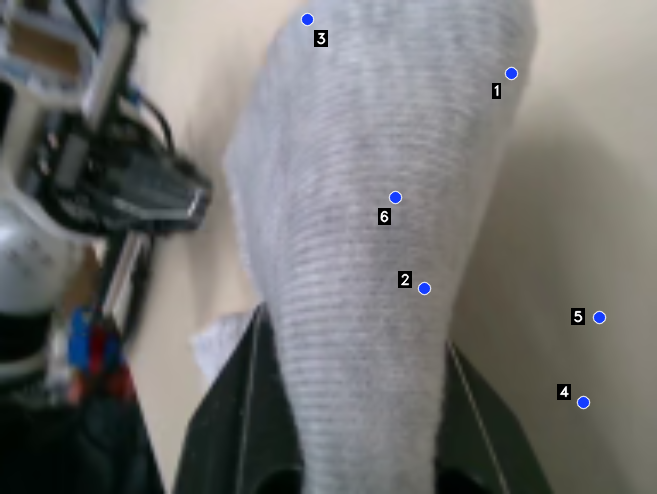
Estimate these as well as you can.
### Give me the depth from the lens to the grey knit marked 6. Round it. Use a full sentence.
The distance from the camera to the grey knit marked 6 is 6 centimeters.

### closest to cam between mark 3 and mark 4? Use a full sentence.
For mark 3 versus mark 4, closer to the camera is mark 3.

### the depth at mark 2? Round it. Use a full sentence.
The depth of mark 2 is 6 centimeters.

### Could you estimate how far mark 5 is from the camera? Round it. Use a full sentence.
From the viewpoint of this photo, mark 5 is 9 centimeters away.

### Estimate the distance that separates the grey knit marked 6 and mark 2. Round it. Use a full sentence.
The real-world distance between the grey knit marked 6 and mark 2 is approximately 1 centimeter.

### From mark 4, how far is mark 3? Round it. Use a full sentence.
Mark 4 and mark 3 sit about 8 centimeters from each other.

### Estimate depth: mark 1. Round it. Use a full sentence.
Looking through the camera, mark 1 is about 6 centimeters away.

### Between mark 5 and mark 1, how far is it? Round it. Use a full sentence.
The 3D distance between mark 1 and mark 5 comes to 6 centimeters.

